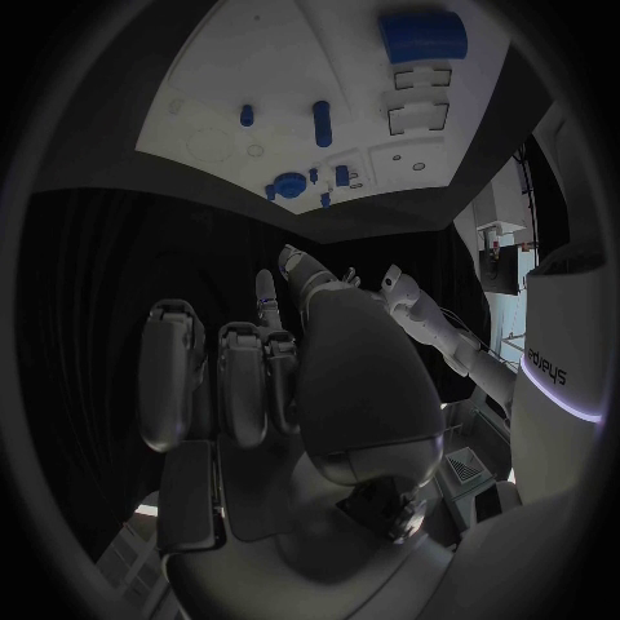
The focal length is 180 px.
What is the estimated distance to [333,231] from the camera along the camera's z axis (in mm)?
643

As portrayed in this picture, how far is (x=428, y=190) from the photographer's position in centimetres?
30.5

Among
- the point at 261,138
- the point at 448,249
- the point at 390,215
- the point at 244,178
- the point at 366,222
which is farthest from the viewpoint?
the point at 448,249

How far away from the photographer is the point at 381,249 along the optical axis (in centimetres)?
105.3

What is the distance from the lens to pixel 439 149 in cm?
16.5

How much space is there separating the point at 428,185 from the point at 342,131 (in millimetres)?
229

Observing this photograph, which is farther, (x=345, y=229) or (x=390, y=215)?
(x=345, y=229)

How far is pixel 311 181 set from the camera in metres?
0.27

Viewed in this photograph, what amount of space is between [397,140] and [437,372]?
1.41 metres

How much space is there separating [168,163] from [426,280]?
138.1cm

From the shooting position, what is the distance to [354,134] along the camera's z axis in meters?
0.18

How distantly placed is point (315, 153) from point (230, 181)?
0.15 meters

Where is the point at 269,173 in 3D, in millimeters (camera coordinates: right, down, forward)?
(-62, -185, 259)

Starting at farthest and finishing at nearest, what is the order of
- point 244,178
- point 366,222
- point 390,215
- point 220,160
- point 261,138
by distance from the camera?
point 366,222 > point 390,215 > point 244,178 > point 220,160 > point 261,138

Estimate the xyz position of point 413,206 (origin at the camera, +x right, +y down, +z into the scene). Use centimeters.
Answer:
(30.0, -22.8, 39.3)

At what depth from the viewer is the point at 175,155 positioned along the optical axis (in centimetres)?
16.1

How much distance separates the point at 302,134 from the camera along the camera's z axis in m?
0.17

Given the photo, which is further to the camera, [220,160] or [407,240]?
[407,240]

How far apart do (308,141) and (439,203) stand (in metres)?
0.40

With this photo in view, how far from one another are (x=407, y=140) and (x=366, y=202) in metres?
0.23

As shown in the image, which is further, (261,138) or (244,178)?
(244,178)

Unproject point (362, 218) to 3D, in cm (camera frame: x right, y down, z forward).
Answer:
(18.2, -23.2, 51.2)

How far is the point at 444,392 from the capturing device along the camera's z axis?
109.5 centimetres
